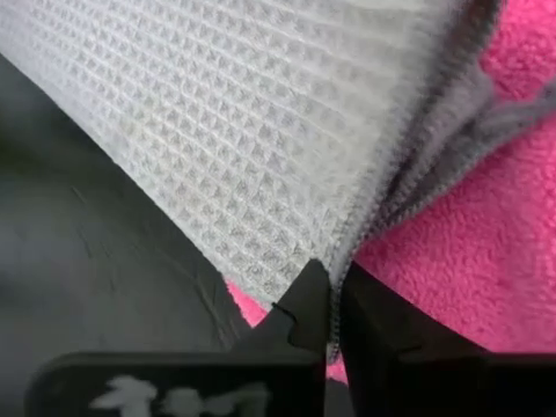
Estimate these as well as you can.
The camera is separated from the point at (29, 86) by 23 cm.
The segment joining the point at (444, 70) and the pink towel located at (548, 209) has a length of 5 cm.
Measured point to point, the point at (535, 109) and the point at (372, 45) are 5 cm apart.
